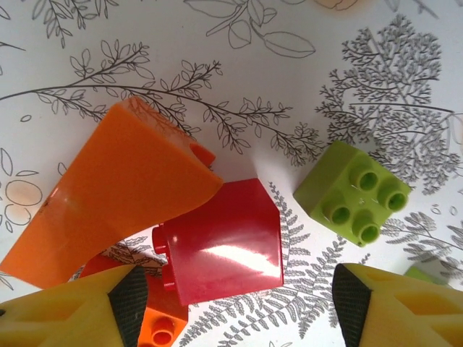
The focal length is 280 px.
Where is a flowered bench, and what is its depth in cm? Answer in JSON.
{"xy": [239, 65], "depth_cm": 10.5}
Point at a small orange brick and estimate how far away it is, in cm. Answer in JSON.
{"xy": [163, 329], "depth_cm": 11.2}
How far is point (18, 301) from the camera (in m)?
0.067
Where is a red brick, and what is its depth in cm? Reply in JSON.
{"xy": [224, 253], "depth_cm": 9.3}
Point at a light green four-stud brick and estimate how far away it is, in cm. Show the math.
Pixel: (352, 191)
Edges: (314, 167), (385, 220)
Apparent size = √((385 - 314)² + (220 - 167)²) = 89 px
Real size ≈ 3.6 cm
Distance = focal length × real size / apparent size = 280 × 3.6 / 89 = 11.3 cm
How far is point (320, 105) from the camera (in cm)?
11.5
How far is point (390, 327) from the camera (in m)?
0.061
